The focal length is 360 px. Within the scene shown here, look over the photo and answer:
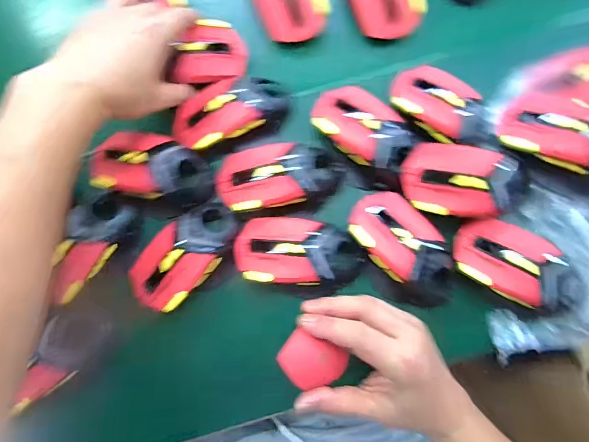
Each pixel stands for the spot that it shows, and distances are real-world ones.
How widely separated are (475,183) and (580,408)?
373 millimetres

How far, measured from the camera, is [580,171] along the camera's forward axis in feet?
1.04

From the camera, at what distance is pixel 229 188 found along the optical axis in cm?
35.6

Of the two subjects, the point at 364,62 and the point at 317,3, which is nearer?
the point at 317,3

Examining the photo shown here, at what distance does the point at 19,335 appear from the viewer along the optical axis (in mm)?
233

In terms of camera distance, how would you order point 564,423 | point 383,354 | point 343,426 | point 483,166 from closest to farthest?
point 383,354 < point 483,166 < point 343,426 < point 564,423

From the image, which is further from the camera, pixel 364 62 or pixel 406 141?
pixel 364 62

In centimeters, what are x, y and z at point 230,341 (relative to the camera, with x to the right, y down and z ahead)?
(-6.8, 12.9, 38.9)

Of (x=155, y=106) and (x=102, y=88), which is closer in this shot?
(x=102, y=88)

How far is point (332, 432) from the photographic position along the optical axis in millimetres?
412

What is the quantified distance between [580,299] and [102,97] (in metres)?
0.45

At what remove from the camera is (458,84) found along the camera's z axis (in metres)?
0.36

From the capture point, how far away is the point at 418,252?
32.4cm

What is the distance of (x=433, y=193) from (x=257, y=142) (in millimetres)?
185

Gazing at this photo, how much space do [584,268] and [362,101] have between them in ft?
0.85

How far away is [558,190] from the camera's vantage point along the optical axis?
33.2 centimetres

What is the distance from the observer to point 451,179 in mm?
327

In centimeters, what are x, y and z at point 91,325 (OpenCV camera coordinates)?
(-19.2, 9.9, 34.5)

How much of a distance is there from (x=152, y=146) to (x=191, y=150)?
35 mm

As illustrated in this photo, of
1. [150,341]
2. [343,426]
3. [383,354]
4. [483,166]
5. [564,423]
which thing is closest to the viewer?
[383,354]

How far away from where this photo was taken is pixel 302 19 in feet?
1.27

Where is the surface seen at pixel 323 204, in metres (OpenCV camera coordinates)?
(0.030, -0.017, 0.368)

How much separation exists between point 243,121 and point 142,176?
0.11m
